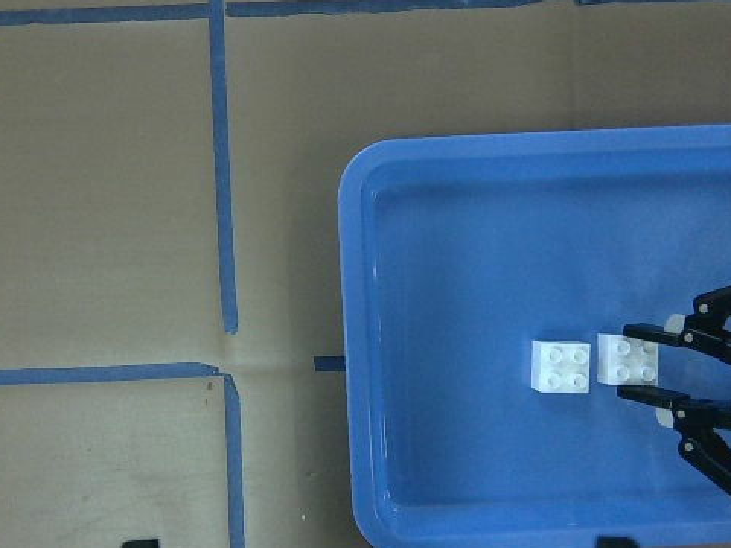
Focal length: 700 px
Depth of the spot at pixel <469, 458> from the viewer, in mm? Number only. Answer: 477
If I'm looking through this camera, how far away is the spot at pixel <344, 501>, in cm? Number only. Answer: 47.3
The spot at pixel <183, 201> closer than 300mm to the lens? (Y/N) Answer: N
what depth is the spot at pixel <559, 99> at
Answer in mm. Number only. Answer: 485
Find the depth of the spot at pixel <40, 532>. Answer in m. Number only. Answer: 0.461
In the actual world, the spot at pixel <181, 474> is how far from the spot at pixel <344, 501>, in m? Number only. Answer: 0.111
